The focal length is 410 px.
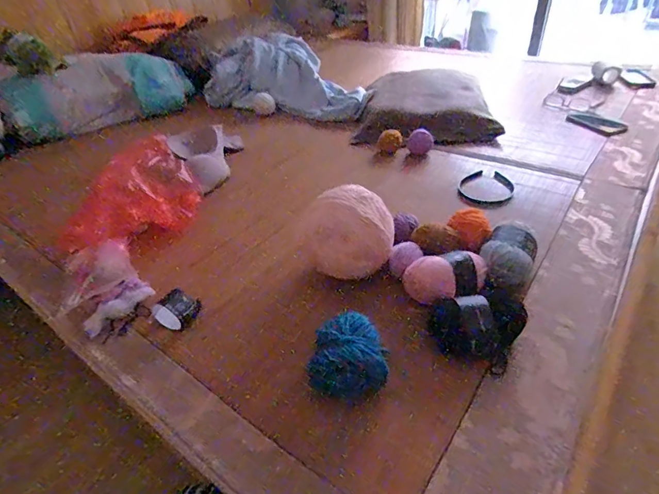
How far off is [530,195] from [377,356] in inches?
21.92

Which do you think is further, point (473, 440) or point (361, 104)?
point (361, 104)

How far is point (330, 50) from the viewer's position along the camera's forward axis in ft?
6.947

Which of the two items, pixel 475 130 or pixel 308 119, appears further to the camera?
pixel 308 119

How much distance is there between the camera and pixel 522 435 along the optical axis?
0.477 m

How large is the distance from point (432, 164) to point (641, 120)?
616mm

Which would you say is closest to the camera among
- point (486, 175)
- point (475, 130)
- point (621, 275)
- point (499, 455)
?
point (499, 455)

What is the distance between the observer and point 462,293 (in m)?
0.606

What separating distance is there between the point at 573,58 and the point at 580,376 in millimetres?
2144

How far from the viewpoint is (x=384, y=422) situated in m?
0.492

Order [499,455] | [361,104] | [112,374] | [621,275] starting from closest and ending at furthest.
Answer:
1. [499,455]
2. [112,374]
3. [621,275]
4. [361,104]

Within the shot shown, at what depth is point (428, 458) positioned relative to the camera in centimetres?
46.4

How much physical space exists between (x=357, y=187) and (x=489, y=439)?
1.345 feet

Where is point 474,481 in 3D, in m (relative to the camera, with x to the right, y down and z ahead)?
(0.157, 0.254, 0.444)

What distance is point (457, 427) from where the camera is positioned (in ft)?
1.606

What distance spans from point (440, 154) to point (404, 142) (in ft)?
0.372

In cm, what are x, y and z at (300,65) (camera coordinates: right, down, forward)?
(-10.8, -67.3, 151.7)

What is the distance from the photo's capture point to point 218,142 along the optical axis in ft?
3.895

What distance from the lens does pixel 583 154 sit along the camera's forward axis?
0.997m

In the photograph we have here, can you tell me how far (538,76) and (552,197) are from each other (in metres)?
0.889

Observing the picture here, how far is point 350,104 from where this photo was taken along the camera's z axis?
53.41 inches

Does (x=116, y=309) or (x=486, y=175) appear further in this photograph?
(x=486, y=175)

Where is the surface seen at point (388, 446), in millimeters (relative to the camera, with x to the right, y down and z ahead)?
(68, 231, 473)
